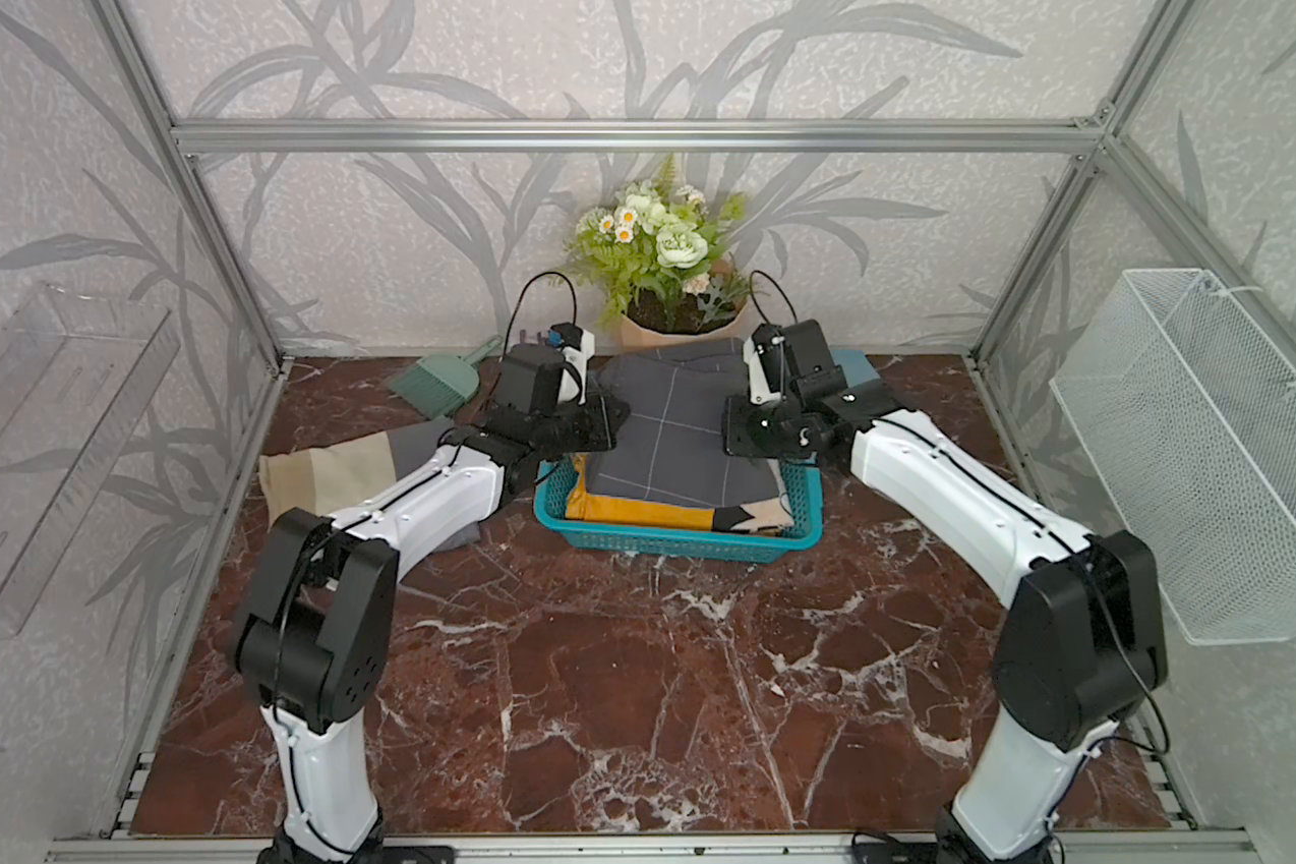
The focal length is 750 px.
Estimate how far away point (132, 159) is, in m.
0.920
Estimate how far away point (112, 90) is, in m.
0.880
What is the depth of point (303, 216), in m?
1.073
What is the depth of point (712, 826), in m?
0.788
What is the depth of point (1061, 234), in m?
1.063
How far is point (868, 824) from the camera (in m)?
0.791
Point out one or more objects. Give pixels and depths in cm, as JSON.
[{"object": "green toy dustpan", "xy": [436, 386], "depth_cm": 118.7}]
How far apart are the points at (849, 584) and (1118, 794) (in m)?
0.345
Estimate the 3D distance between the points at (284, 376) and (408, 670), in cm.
57.3
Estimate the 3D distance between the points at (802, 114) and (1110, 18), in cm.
35.6
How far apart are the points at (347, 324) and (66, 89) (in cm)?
49.6
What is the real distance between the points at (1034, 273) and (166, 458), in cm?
126.1
